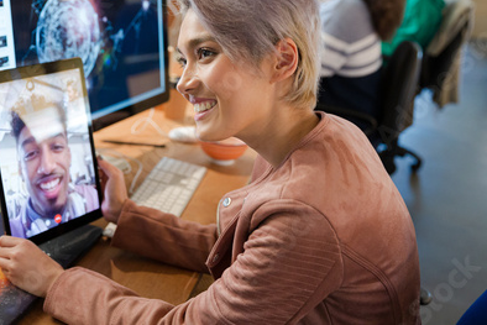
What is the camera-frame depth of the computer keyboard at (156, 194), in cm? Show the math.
Edge pixels: (174, 158), (109, 237)
Actual size across the line of sight ~ 25.8 cm
Size in pixels = sqrt((174 - 109)**2 + (237 - 158)**2) = 102 px
Focal length ~ 500 px
Distance = focal length * actual size / size in pixels = 500 * 25.8 / 102 = 126.5 cm
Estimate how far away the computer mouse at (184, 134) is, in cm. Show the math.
Edge pixels: (168, 134), (196, 134)
Actual size across the line of sight ~ 8.7 cm
Size in pixels = 196 - 168 = 28 px
Distance = focal length * actual size / size in pixels = 500 * 8.7 / 28 = 155.4 cm
